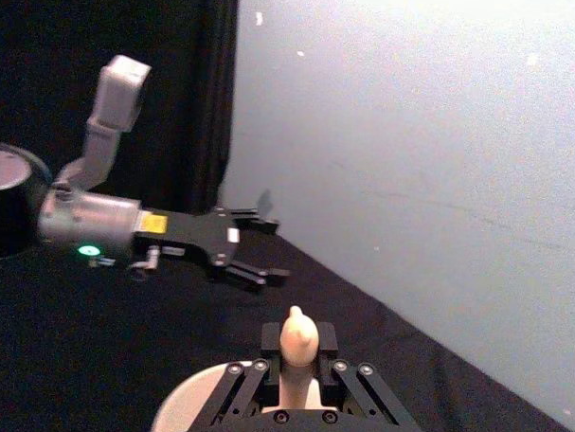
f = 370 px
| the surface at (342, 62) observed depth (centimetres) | 63.3 |
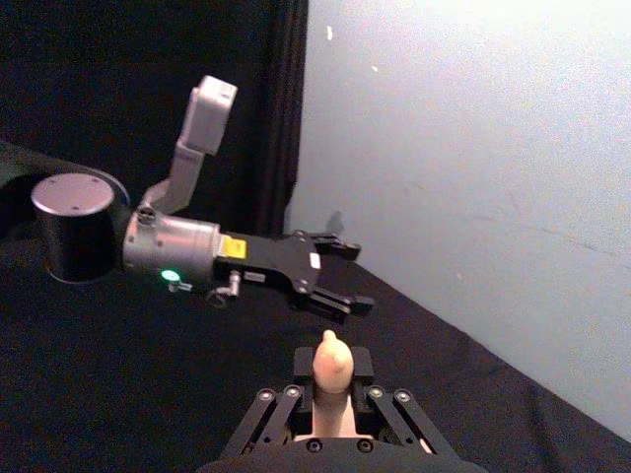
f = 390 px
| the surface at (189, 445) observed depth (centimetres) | 31.0 |
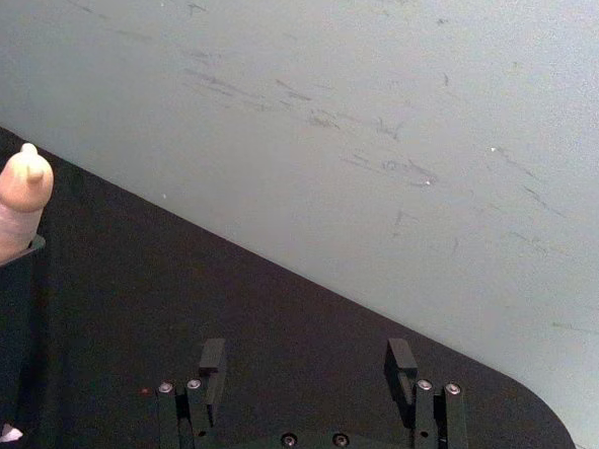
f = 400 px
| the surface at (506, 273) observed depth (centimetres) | 40.0 |
